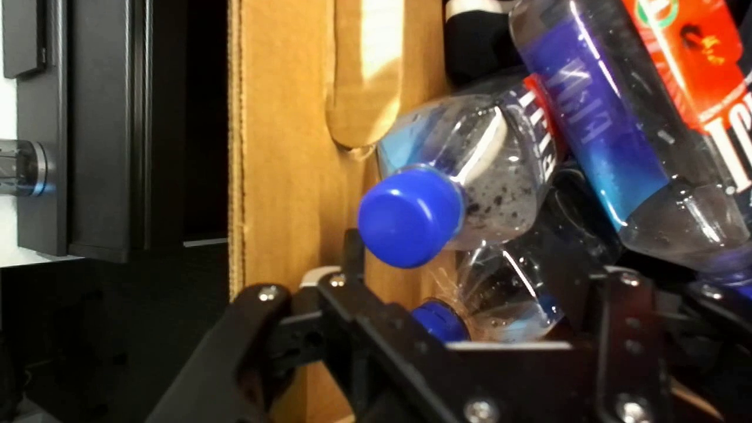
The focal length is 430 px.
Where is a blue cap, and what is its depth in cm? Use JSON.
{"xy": [411, 210], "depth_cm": 13.5}
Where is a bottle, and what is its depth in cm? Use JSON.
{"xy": [468, 154], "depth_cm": 16.5}
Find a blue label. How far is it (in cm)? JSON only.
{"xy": [620, 162], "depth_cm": 18.9}
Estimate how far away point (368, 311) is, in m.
0.10
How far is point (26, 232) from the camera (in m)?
1.01
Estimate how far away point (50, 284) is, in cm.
247.3
